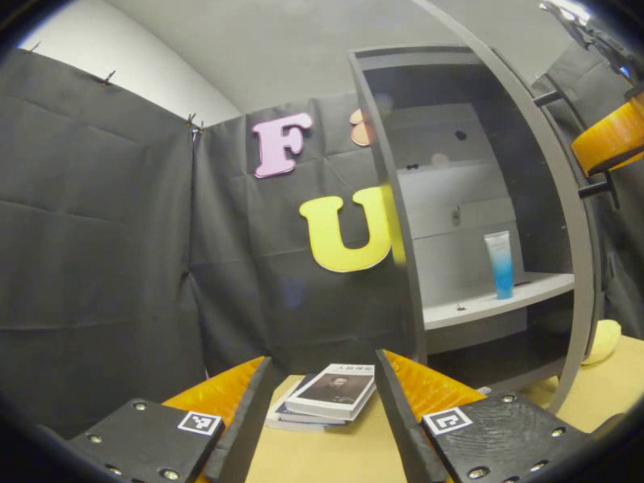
| point x=322, y=165 camera range | 101.7 cm |
| nearest pick (point x=179, y=340, the shelf @ x=493, y=305) | the shelf @ x=493, y=305 |
| the white-and-blue tube @ x=499, y=263 depth from viewpoint | 39.8 cm |
| more distant: point x=346, y=184 or point x=385, y=98 | point x=346, y=184 |
| point x=324, y=163 depth (from camera) | 101.6 cm |
| sensor-to-point x=264, y=199 distance | 104.0 cm |
